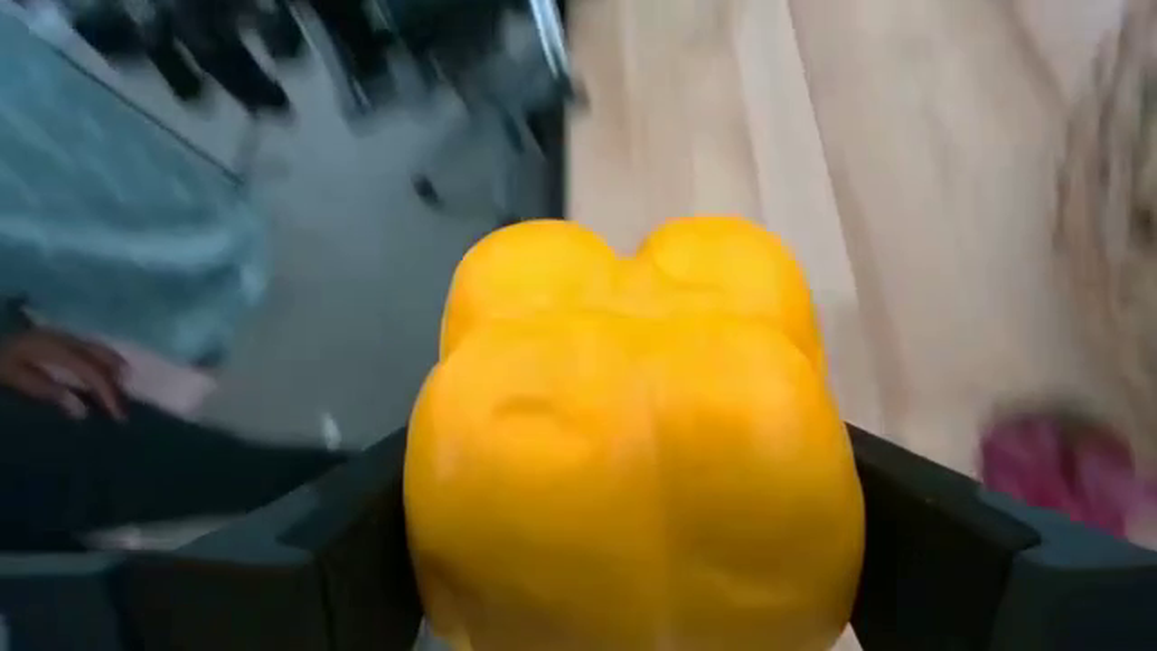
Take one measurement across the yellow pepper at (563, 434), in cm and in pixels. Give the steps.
Real size ≈ 5.6 cm
Opposite edges: (411, 434), (845, 434)
Size in pixels = 845 - 411 = 434 px
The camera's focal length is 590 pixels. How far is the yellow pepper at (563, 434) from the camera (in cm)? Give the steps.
Distance from the camera = focal length · real size / size in pixels = 590 · 5.6 / 434 = 7.6 cm
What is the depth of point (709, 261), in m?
0.089
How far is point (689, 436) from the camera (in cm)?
7.0
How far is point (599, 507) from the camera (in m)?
0.069
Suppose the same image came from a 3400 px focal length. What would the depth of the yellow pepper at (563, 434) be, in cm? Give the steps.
Distance from the camera = focal length · real size / size in pixels = 3400 · 5.6 / 434 = 43.9 cm
